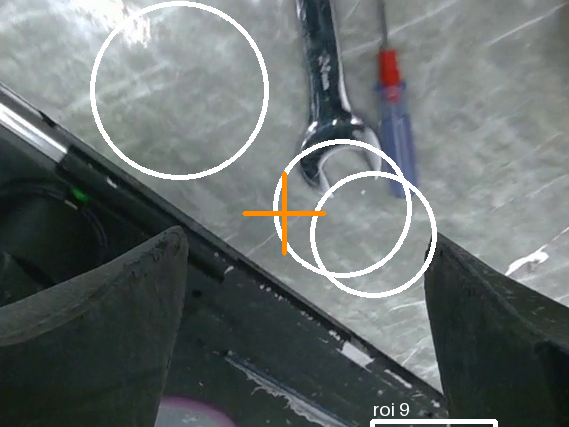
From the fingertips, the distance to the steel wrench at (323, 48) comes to 5.1 inches.
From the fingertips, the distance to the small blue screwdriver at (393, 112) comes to 5.3 inches.
